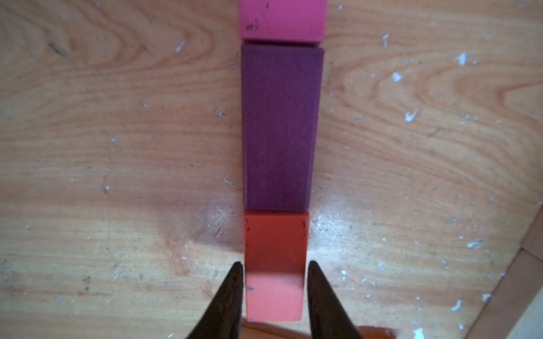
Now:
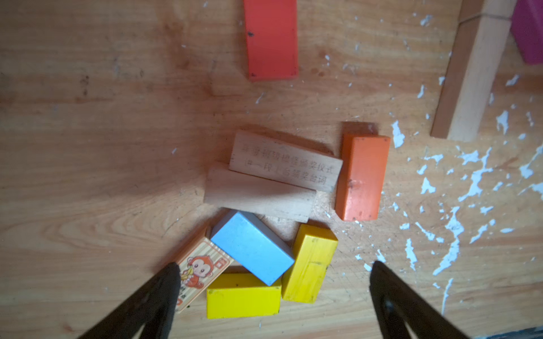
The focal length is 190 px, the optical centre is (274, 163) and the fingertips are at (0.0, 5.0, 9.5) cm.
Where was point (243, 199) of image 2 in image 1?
out of view
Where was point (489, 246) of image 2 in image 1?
out of view
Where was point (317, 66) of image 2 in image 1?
[331, 279]
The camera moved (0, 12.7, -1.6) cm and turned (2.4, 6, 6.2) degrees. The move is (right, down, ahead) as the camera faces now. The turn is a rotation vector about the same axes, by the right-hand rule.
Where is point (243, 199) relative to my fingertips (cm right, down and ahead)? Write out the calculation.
Match in image 1: out of view, so can't triangulate
Depth by eye ≈ 13.0 cm
Right of the camera ≈ -2.1 cm
Down from the camera ≈ 2.3 cm
From the fingertips = (right, down, depth) − fingertips = (-2.1, 2.3, 13.0) − (0.0, 5.0, 9.5) = (-2.1, -2.7, 3.5) cm
Is that point where the fingertips would close? no
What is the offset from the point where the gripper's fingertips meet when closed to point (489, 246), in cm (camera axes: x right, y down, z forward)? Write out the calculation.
Match in image 1: out of view, so can't triangulate
Depth by eye ≈ 19.3 cm
Right of the camera ≈ 21.9 cm
Down from the camera ≈ 7.9 cm
From the fingertips = (right, down, depth) − fingertips = (21.9, 7.9, 19.3) − (0.0, 5.0, 9.5) = (21.9, 2.9, 9.8) cm
Is that point where the fingertips would close? no
